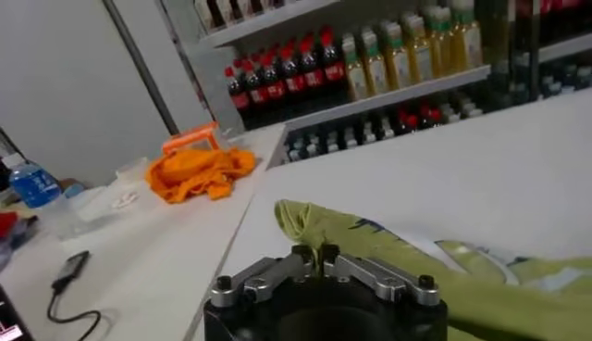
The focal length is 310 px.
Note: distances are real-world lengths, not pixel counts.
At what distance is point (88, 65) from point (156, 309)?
73.95 inches

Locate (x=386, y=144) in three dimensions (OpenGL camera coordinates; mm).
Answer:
(169, 58, -574)

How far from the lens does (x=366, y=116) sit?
1289 millimetres

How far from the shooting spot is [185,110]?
1.794 m

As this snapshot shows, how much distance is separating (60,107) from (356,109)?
1.913m

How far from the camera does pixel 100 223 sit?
71.4cm

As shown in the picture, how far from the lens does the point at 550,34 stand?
91.5cm

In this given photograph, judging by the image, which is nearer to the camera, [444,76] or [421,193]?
[421,193]

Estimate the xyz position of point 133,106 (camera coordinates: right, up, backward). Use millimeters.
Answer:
(-982, 416, -1831)

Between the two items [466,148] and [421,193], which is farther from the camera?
[466,148]

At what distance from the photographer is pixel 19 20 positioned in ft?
5.483

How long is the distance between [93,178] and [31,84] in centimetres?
67.4

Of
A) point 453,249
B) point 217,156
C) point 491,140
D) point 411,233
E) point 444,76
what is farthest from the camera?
point 444,76

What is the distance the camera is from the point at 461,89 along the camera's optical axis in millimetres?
1168

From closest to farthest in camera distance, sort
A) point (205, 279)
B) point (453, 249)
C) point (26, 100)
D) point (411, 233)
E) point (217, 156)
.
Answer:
point (453, 249) < point (411, 233) < point (205, 279) < point (217, 156) < point (26, 100)

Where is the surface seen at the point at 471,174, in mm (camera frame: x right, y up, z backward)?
(242, 1, -420)

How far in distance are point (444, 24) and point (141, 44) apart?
1496 millimetres

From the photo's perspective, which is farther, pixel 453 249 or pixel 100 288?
pixel 100 288

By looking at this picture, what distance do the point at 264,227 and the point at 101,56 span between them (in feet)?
5.876

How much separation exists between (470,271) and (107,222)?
73.4cm

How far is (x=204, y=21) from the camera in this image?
103.0 centimetres

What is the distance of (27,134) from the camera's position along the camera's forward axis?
6.725 feet

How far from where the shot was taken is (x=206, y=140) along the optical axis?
2.509 feet
